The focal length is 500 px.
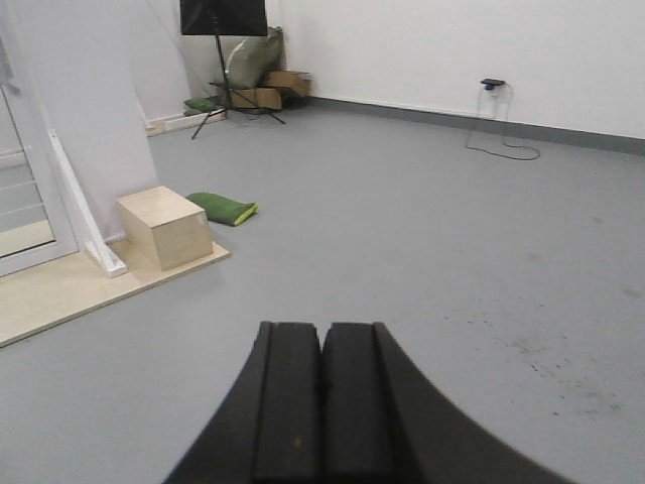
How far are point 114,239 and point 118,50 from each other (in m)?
0.862

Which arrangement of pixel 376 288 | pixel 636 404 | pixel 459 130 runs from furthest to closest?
pixel 459 130
pixel 376 288
pixel 636 404

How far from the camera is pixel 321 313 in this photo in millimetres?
1707

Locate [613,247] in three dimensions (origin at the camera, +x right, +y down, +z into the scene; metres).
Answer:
(1.111, 0.083, 1.921)

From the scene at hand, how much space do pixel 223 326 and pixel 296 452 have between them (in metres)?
1.667

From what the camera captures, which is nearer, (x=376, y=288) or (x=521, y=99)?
(x=376, y=288)

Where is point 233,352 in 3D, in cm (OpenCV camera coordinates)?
(-27.7, 39.6, 156.0)

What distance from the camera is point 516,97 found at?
3274mm

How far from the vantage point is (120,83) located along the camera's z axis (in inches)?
89.02

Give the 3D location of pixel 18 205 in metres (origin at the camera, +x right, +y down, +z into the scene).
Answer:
(-1.294, -0.088, 2.144)

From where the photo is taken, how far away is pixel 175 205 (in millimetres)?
2169

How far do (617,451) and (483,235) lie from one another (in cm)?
110.8

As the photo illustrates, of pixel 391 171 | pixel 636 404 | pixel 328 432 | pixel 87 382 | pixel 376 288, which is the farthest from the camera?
pixel 391 171

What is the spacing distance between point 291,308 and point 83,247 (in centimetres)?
117.7

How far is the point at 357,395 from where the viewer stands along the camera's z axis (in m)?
0.107

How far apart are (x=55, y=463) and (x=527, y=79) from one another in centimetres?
314.0

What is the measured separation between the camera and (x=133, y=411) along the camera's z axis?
1.367m

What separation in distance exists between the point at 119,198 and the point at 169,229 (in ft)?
1.656

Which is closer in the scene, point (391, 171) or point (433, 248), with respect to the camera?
point (433, 248)

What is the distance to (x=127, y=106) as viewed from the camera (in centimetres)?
230.2

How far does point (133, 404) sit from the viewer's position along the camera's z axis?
1396 millimetres

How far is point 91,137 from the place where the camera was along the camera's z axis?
2.240 meters

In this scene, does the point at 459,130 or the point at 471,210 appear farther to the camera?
the point at 459,130
